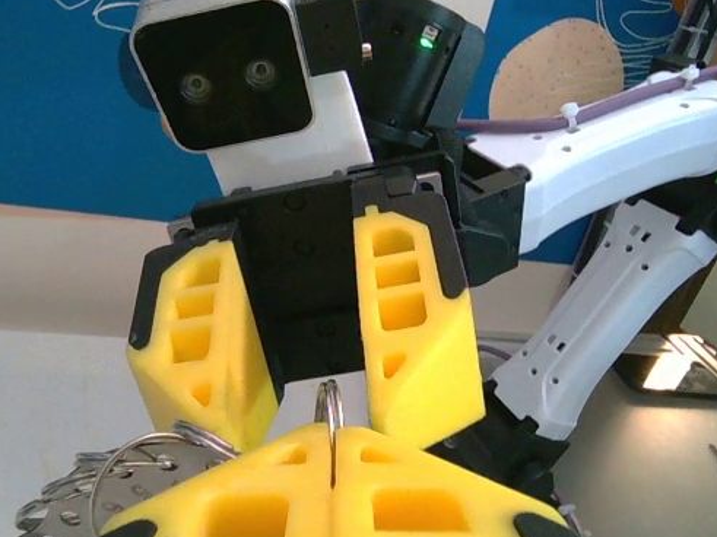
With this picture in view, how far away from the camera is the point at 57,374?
601 mm

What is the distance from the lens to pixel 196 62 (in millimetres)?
150

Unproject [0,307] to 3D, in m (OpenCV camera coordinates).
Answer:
(-0.449, 0.049, 0.695)

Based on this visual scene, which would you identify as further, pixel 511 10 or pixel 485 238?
pixel 511 10

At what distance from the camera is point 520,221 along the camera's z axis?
30.3cm

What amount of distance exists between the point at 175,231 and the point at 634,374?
0.807 meters

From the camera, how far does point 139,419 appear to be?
22.69 inches

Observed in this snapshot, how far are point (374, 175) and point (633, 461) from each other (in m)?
0.651

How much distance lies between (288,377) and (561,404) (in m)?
0.329

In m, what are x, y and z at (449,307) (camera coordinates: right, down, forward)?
(0.020, 0.008, 0.130)

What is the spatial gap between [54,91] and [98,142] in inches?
2.68

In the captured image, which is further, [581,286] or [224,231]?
[581,286]

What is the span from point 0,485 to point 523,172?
0.491 metres

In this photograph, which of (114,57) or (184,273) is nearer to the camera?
(184,273)

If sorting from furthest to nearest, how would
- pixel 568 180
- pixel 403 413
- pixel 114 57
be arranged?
1. pixel 114 57
2. pixel 568 180
3. pixel 403 413

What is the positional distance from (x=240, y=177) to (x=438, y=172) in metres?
0.066

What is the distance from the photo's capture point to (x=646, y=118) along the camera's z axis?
0.344m

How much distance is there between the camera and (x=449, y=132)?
26.4cm

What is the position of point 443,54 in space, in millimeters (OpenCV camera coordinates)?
(35, -88, 235)

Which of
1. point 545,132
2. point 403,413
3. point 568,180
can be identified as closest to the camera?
point 403,413

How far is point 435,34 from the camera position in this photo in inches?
8.92

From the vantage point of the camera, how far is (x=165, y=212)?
67.5cm

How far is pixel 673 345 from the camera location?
951 millimetres
